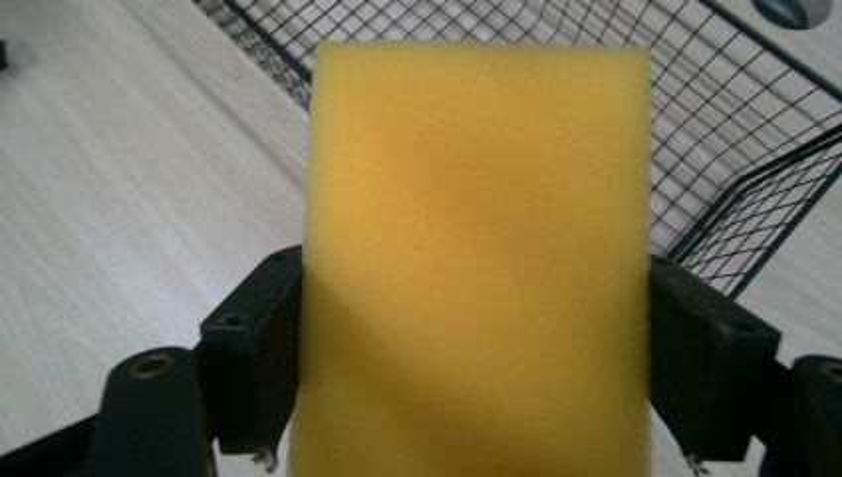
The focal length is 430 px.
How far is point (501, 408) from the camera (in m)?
0.080
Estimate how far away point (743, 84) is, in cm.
25.2
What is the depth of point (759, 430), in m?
0.067
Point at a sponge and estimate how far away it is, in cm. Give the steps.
Position in the image: (477, 247)
Edges: (304, 259), (648, 259)
Apparent size = 648 - 304 = 344 px
True size: about 6.6 cm
Depth = focal length * true size / apparent size = 430 * 6.6 / 344 = 8.2 cm
